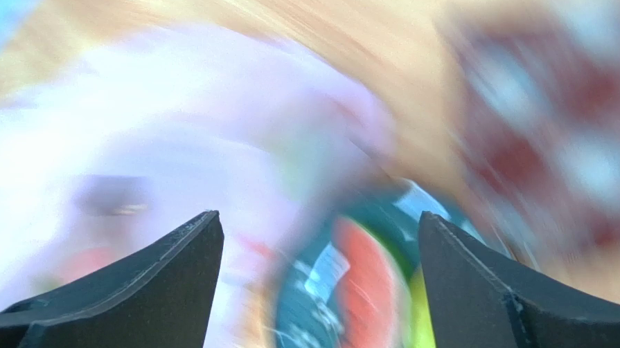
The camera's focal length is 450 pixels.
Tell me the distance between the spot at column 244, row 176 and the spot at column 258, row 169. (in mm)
The estimated distance from the spot at column 258, row 169 to the spot at column 244, row 176 is 17 mm.

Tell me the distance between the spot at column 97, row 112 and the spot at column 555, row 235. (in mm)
The estimated distance from the spot at column 555, row 235 to the spot at column 97, row 112 is 524 mm.

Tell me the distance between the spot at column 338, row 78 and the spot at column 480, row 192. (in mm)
The estimated distance from the spot at column 480, row 192 to the spot at column 338, row 78 is 191 mm.

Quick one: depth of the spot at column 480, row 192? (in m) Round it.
From where the picture was taken, the spot at column 480, row 192 is about 0.40 m away.

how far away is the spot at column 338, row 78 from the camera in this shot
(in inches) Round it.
From the viewpoint of this photo, the spot at column 338, row 78 is 19 in away.

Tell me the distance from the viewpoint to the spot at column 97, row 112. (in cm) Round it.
The estimated depth of the spot at column 97, row 112 from the camera is 56 cm.

